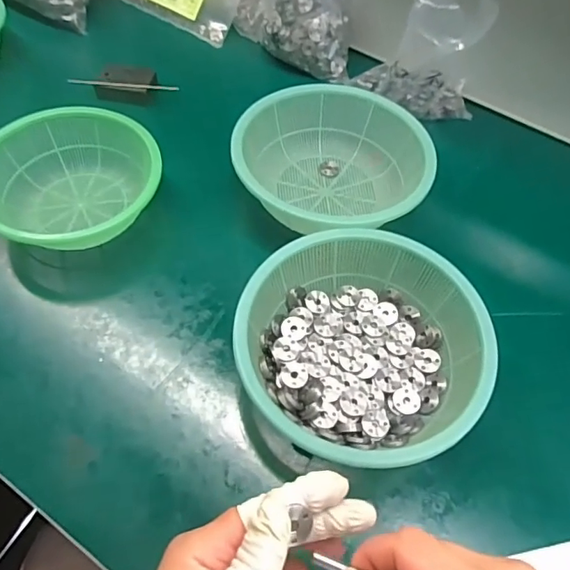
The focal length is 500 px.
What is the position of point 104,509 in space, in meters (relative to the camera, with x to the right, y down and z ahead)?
(-0.126, 0.157, 0.348)

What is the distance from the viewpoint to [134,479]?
36.3 centimetres

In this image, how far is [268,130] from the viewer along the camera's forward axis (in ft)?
1.719

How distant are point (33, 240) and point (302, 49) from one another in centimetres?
37.9

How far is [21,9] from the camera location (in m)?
0.657

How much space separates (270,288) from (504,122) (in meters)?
0.401

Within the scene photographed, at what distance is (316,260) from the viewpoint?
1.416 ft

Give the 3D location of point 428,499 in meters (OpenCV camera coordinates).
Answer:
(0.104, 0.155, 0.362)

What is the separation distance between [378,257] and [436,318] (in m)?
0.071

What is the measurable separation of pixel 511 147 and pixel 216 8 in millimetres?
421

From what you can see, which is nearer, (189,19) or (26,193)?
(26,193)

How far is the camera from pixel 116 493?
0.356m

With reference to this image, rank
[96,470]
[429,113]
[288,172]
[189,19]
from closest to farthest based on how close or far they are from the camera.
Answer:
[96,470] → [288,172] → [429,113] → [189,19]

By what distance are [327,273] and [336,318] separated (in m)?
0.040

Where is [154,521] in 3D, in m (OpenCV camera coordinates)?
(-0.090, 0.164, 0.346)

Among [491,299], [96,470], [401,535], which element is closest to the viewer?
[401,535]

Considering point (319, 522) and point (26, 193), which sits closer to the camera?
point (319, 522)

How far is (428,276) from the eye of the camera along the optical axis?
1.355 feet

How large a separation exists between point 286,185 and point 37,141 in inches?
9.87

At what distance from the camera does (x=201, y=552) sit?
23.6cm

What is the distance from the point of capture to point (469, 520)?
36.2 cm

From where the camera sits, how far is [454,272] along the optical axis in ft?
1.304
